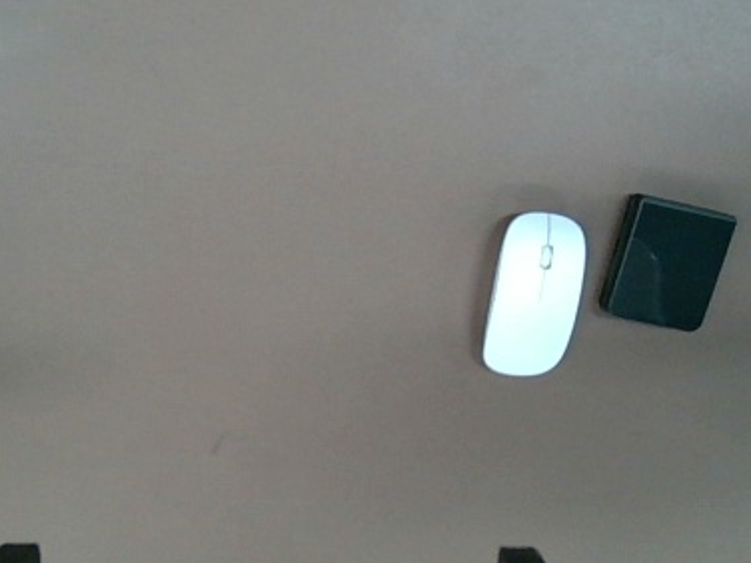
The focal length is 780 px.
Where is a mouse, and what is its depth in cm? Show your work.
Position in the image: (544, 246)
Endpoints: (521, 375), (551, 214)
Size in the image = sqrt((551 - 521)^2 + (375 - 214)^2) = 164 px
Real size: about 11.0 cm
Depth = focal length * real size / size in the image = 780 * 11.0 / 164 = 52.3 cm
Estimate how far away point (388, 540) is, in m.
0.569
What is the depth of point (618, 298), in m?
0.521
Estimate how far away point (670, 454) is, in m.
0.571
